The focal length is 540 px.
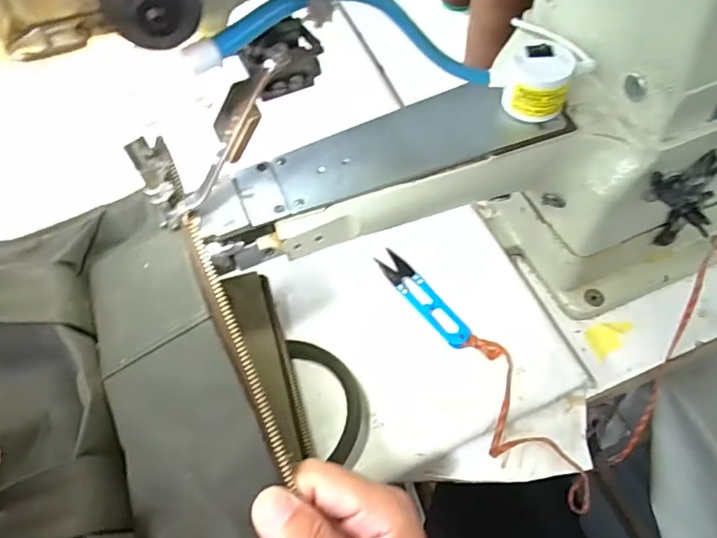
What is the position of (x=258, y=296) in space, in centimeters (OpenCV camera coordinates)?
(-7.3, 2.0, 40.6)

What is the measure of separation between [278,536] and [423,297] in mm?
209

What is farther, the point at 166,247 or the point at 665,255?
the point at 665,255

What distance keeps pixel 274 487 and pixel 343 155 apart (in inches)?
7.05

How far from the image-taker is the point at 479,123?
0.316 meters

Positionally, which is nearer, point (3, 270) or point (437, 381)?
point (3, 270)

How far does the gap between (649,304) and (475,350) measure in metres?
0.149

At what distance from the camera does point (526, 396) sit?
1.191 ft

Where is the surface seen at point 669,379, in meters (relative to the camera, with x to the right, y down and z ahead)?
(0.343, 0.121, 0.578)

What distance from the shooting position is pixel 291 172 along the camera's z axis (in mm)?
310

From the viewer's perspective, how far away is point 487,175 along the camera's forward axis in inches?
12.60

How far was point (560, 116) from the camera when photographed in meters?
0.312

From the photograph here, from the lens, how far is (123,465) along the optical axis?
11.16 inches

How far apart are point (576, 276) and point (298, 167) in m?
0.223

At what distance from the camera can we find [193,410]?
0.272 metres

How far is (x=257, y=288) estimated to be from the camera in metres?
0.411

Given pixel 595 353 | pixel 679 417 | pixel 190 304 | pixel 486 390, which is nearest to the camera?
pixel 190 304

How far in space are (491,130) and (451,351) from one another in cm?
15.6

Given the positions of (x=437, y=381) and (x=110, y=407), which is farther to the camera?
(x=437, y=381)

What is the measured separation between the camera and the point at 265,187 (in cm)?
30.4

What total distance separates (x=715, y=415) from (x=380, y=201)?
1.580 feet

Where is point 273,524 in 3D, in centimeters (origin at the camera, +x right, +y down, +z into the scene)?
(-3.8, 11.5, 24.7)

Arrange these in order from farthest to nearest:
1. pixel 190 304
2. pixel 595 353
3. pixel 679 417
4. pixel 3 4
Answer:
pixel 679 417
pixel 595 353
pixel 190 304
pixel 3 4
